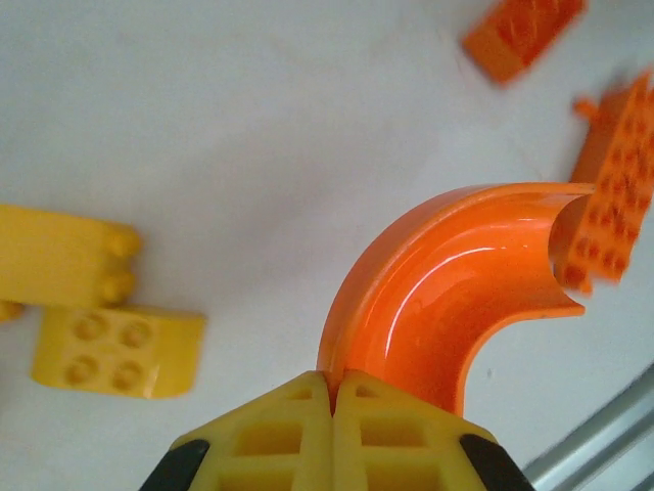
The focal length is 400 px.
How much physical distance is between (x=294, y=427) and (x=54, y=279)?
10.9 cm

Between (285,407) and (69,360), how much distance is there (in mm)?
112

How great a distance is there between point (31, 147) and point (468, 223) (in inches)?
6.69

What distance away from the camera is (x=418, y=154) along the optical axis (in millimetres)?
192

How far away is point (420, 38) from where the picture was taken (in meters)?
0.192

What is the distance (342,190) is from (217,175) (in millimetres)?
56

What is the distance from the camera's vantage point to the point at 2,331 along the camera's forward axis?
0.159 metres

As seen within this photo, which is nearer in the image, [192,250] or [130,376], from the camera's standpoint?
[130,376]

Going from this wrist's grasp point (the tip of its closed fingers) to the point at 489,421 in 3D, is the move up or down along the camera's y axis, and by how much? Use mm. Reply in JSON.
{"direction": "down", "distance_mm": 54}

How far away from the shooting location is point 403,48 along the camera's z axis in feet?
0.625

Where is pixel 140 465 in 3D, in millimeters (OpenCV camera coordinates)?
(-79, 94, 169)

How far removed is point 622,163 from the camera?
0.191m

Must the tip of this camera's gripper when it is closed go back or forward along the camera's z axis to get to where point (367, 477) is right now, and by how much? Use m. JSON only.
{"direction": "back", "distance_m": 0.039}

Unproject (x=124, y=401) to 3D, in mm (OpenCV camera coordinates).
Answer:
(-86, 66, 168)

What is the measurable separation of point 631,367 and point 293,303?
0.188 metres

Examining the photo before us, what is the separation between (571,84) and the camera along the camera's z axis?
208 mm

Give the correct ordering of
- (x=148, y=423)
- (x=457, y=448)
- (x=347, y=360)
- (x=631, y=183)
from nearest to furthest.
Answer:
1. (x=457, y=448)
2. (x=347, y=360)
3. (x=148, y=423)
4. (x=631, y=183)

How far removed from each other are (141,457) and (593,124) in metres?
0.268

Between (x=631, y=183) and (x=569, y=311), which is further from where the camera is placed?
(x=631, y=183)

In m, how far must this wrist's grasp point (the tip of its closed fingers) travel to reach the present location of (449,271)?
0.050

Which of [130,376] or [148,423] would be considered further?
[148,423]

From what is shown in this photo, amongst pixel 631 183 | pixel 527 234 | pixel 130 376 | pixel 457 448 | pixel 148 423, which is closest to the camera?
pixel 457 448

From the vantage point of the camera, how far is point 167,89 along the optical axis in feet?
0.560

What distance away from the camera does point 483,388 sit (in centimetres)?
19.9

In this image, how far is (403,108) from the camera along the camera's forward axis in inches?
7.50

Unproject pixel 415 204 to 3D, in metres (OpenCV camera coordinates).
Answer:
(0.042, -0.019, 0.192)

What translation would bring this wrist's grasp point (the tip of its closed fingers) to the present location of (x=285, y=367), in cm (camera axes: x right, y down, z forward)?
(-2.0, 2.0, 8.7)
